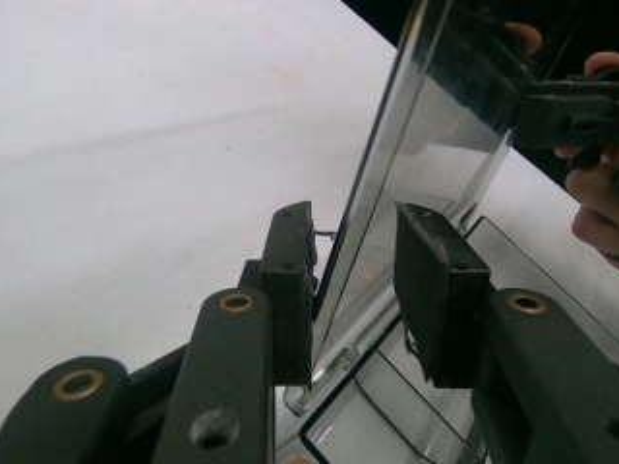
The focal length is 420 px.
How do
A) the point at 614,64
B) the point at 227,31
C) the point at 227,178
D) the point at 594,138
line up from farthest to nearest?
the point at 227,31 > the point at 614,64 > the point at 227,178 > the point at 594,138

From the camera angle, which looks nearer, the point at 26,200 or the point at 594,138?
the point at 26,200

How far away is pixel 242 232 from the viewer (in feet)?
0.70

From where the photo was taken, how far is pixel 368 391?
7.25 inches

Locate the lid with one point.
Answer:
(424,145)

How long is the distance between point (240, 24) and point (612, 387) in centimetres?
38.9

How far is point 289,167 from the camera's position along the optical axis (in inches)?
10.48

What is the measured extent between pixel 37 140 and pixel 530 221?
0.38m

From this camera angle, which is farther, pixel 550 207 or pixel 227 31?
pixel 550 207

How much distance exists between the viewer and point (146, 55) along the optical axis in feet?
0.89

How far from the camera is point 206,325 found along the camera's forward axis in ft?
0.22

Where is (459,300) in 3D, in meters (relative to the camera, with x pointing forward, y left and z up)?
(0.077, -0.027, -0.013)

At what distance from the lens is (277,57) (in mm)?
360

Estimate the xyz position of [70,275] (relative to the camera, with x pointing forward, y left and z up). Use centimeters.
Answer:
(15.8, 9.0, -1.6)

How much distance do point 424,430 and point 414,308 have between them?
0.401 feet

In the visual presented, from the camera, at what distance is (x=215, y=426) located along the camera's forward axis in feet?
0.16

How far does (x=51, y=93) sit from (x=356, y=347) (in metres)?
0.20

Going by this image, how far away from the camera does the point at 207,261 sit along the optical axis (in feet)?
0.62
